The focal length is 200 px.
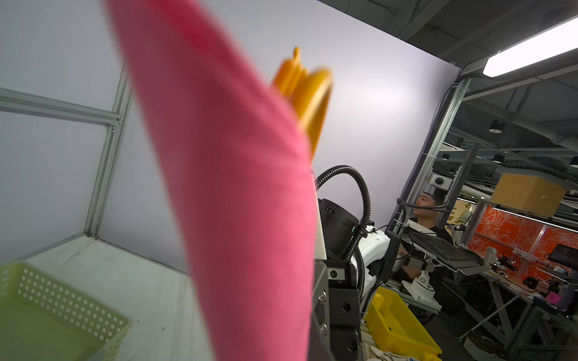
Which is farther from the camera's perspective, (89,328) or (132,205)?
(132,205)

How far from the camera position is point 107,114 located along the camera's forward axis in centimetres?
62.7

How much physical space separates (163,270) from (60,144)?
44.2 cm

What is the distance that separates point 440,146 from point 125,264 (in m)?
1.08

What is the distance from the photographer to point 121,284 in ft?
1.86

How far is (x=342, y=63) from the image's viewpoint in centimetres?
65.4

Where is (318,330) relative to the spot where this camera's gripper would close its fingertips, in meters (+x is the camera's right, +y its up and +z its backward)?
(0.012, 0.005, 0.029)

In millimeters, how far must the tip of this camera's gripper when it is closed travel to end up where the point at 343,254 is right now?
181

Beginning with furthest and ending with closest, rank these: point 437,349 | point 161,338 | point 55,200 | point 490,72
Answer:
point 437,349 > point 55,200 > point 490,72 > point 161,338

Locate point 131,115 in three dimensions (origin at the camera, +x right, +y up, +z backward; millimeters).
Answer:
(-512, 198, -684)

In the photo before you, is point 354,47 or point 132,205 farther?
point 132,205

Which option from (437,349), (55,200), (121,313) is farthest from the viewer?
(437,349)

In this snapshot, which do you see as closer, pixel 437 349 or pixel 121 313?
pixel 121 313

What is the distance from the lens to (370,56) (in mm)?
652

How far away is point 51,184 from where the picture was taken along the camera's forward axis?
560mm

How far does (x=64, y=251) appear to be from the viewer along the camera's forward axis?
58.9 centimetres

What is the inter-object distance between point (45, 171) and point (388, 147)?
100.7 centimetres

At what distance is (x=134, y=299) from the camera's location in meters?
0.54

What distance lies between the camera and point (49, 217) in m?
0.58

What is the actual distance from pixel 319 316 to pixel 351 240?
0.13 meters

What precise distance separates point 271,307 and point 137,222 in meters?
0.85

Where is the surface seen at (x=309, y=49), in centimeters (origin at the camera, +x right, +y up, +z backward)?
(8.3, 38.2, -64.8)

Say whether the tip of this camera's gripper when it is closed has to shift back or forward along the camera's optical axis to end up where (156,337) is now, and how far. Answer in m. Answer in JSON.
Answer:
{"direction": "forward", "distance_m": 0.382}

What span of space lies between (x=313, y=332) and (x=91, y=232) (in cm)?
96.8

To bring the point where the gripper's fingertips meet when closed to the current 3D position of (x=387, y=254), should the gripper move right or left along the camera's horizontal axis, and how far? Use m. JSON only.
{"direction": "right", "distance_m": 0.224}

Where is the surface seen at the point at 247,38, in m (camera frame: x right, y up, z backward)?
(-0.115, 0.410, -0.641)

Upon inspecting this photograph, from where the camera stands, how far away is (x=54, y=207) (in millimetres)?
589
